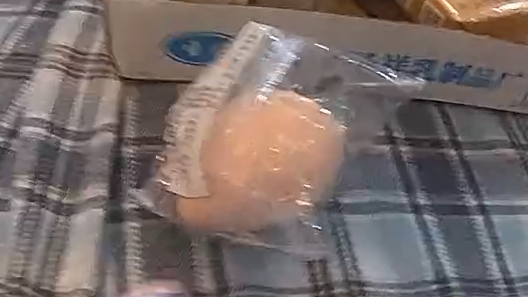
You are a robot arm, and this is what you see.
Between the beige puff and the blue label seen at 196,50, the one that lies farther from the camera is the blue label.
A grasp on the beige puff requires a jaw opening of about 3.7 cm.
